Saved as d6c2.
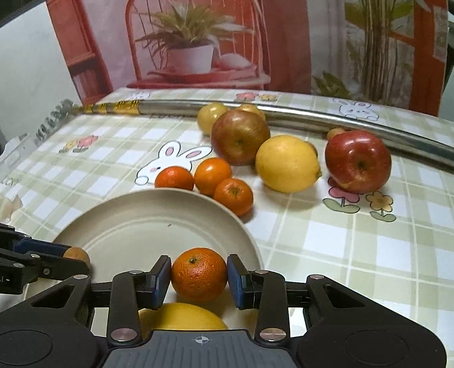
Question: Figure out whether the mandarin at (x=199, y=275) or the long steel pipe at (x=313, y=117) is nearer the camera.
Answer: The mandarin

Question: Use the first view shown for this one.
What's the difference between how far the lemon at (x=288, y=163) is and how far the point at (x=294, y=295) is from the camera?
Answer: Roughly 14.4 centimetres

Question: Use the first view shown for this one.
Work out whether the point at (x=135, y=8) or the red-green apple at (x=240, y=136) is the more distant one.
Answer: The point at (x=135, y=8)

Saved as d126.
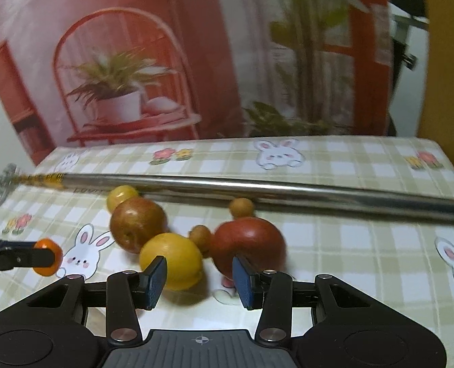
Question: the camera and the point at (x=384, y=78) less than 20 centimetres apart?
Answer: No

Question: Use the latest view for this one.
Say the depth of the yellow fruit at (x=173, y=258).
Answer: Roughly 21.8 centimetres

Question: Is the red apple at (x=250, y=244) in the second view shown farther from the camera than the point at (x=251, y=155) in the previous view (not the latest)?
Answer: No

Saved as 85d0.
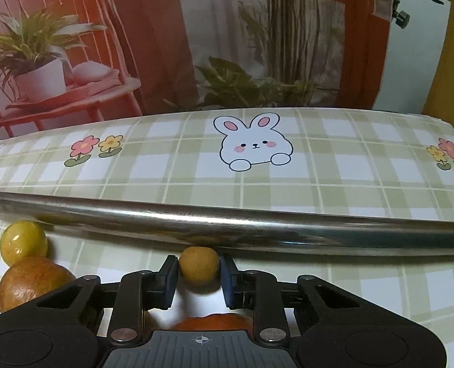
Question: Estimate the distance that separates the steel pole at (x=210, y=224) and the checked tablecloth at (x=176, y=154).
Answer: Roughly 11.2 centimetres

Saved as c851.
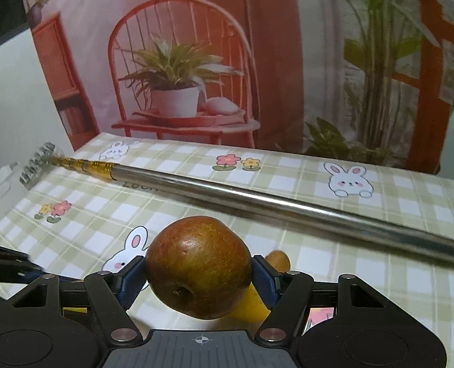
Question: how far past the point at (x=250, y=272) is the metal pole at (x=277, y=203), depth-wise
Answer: Roughly 17.8 centimetres

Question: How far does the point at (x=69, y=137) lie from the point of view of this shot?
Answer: Roughly 86.3 centimetres

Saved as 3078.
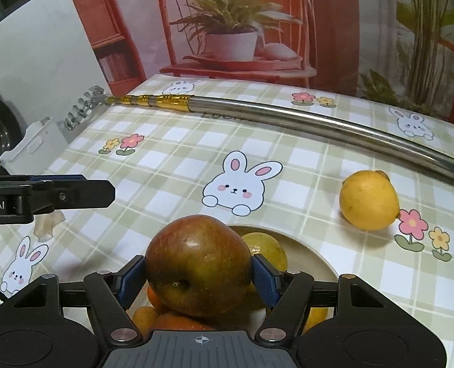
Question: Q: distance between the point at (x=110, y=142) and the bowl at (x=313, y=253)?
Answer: Roughly 37.9 centimetres

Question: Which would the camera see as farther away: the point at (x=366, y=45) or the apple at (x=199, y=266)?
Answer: The point at (x=366, y=45)

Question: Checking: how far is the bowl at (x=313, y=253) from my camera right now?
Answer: Roughly 19.6 centimetres

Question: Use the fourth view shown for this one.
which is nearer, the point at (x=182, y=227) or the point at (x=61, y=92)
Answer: The point at (x=182, y=227)

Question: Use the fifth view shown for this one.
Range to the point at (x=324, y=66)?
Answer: Roughly 58.1 centimetres

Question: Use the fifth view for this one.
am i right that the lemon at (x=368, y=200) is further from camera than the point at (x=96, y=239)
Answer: No

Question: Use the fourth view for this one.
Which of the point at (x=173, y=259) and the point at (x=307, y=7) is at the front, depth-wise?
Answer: The point at (x=173, y=259)

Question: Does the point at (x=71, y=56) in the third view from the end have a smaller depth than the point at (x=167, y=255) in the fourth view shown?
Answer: No

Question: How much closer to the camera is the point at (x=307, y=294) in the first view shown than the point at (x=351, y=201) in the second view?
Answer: 18.5 centimetres

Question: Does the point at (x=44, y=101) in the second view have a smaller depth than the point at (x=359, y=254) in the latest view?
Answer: No

